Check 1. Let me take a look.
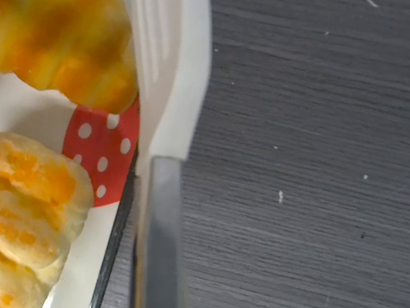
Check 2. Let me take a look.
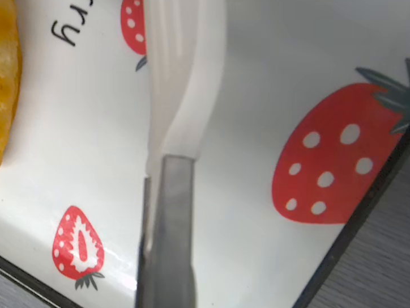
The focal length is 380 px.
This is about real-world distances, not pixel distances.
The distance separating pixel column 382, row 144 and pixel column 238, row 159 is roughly 5.9 centimeters.
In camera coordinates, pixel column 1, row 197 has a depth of 19.7 centimeters.
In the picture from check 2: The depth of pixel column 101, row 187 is 20.4 centimeters.
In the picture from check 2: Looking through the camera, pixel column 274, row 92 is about 21.1 centimeters away.
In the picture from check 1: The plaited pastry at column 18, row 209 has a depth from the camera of 14.1 centimeters.
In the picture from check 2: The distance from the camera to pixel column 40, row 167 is 19.9 centimeters.
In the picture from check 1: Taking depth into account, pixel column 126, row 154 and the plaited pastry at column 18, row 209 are 6.4 centimeters apart.
